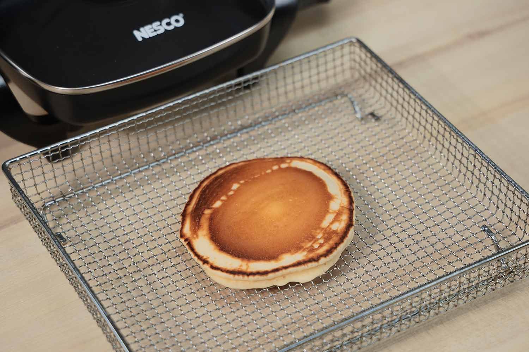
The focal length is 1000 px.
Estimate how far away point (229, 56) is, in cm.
66.3
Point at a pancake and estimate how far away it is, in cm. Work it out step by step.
Location: (268, 222)
Endpoints: (180, 236), (353, 208)
Apparent span = √((353 - 180)² + (236 - 208)²) = 175 px
True span ≈ 10.7 cm
Distance from the camera = focal length · true span / apparent span = 1000 · 10.7 / 175 = 61.1 cm
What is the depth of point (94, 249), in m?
0.625
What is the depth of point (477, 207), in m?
0.635
